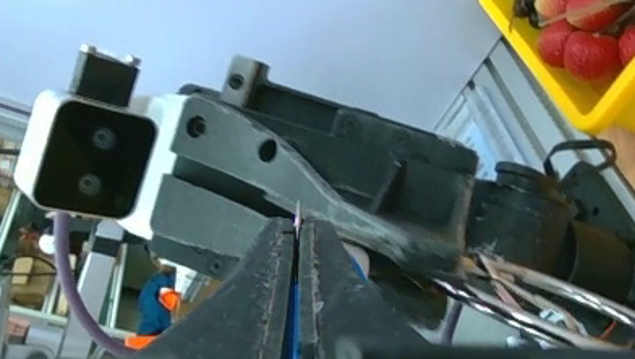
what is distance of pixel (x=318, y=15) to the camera 68.3 cm
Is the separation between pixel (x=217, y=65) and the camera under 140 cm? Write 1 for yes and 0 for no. 1
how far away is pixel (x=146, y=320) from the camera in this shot 330.0 cm
